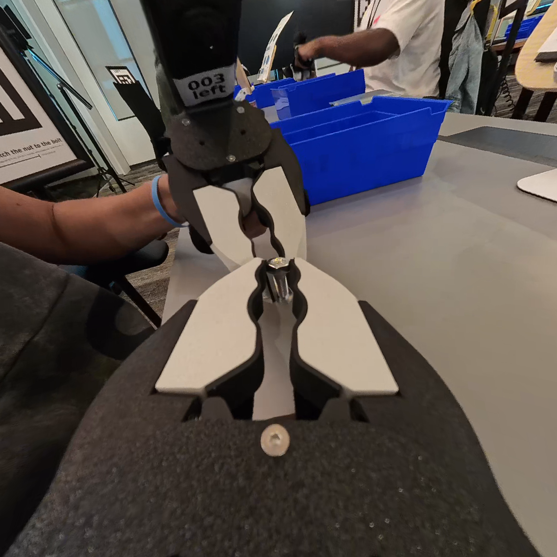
depth from camera for the grey table at 422,271
A rough figure will do. I'd say 24 centimeters.
depth from camera for the threaded shaft at 280,288
A rough figure will do. I'd say 14 centimeters.
depth from camera for the silver hex nut at 277,262
A rough figure will do. I'd say 14 centimeters.
depth from camera for the blue bin at 362,150
A rough figure will do. I'd say 34 centimeters.
depth from camera for the spot at 508,435
A rough figure will do. I'd say 14 centimeters.
depth from camera for the spot at 27,243
A rough figure will do. I'd say 30 centimeters.
dist the threaded shaft at 280,288 to the grey table at 422,271? A rough figure will do. About 18 centimeters.
Could you work out the distance between the blue bin at 362,150 and the silver hex nut at 277,262? A rough figure will do. Approximately 30 centimeters.
